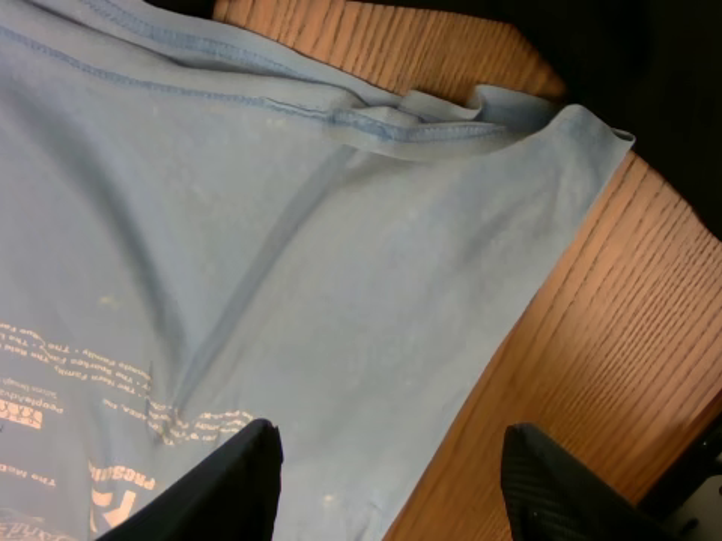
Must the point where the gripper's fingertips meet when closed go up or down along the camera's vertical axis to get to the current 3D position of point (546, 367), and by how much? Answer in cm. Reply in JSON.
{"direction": "down", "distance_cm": 2.4}

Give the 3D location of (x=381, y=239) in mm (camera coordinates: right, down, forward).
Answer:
(12, -17, 268)

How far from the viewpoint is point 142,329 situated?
12.32 inches

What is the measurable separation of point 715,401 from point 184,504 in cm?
33.2

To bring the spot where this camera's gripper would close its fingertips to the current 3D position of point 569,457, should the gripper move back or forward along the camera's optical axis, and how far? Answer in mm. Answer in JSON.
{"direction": "back", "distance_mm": 19}

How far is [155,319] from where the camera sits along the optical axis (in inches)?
12.14

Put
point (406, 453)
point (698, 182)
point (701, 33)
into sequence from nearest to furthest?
point (701, 33) < point (698, 182) < point (406, 453)

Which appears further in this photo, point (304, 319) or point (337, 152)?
point (304, 319)

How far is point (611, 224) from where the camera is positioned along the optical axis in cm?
24.9

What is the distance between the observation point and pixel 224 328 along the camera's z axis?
0.305m

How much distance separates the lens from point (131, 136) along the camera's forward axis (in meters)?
0.262

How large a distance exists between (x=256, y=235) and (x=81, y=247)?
4.18 inches

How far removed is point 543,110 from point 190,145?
0.180m

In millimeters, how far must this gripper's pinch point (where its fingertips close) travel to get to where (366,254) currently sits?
184

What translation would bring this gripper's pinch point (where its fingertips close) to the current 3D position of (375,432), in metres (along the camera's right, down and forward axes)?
(0.005, 0.073, 0.229)

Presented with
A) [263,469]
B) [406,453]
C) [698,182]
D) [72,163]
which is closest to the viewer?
[263,469]

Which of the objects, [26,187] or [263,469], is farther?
[26,187]

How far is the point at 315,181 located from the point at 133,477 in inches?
10.60

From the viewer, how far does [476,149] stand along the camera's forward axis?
24.2 centimetres

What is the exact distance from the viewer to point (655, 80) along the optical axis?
199mm

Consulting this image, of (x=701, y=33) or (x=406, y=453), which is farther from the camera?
(x=406, y=453)

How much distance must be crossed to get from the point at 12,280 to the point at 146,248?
0.093 metres

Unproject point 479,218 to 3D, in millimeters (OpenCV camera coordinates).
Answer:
(63, -28, 256)

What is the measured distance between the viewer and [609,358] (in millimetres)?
281

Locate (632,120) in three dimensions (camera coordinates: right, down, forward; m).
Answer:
(0.122, -0.067, 0.211)

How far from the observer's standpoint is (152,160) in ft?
0.873

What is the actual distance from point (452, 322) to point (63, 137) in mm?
235
